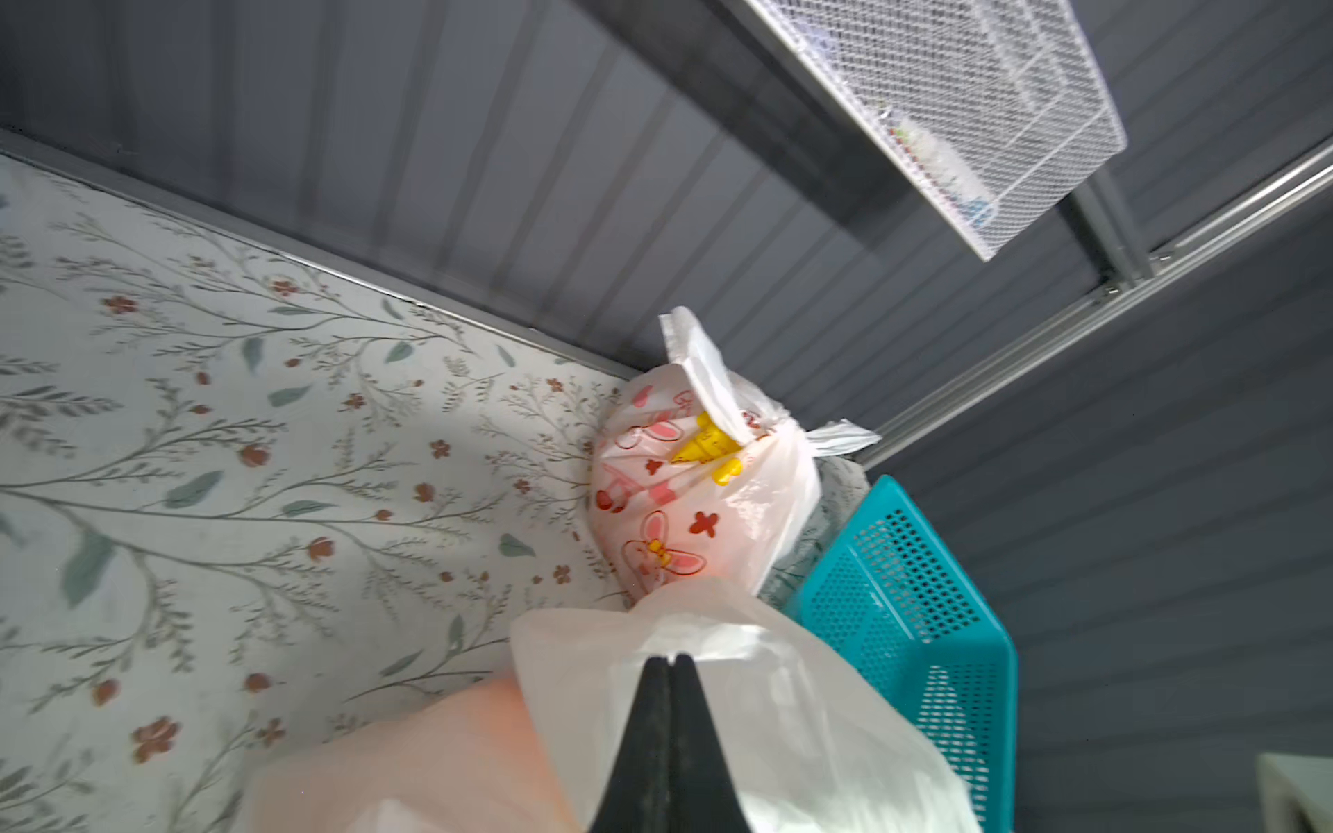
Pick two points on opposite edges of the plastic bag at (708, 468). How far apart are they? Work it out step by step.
True size ~ 20.2 cm
Edge pixels: (628, 590), (760, 392)
Apparent size = sqrt((760 - 628)**2 + (590 - 392)**2) = 238 px
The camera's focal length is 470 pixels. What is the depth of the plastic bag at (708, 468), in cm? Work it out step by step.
Depth = focal length * true size / apparent size = 470 * 20.2 / 238 = 39.9 cm
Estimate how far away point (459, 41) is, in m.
0.343
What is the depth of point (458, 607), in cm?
33.4
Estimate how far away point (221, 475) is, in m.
0.292
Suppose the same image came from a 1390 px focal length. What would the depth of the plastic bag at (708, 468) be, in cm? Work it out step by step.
Depth = focal length * true size / apparent size = 1390 * 20.2 / 238 = 118.0 cm
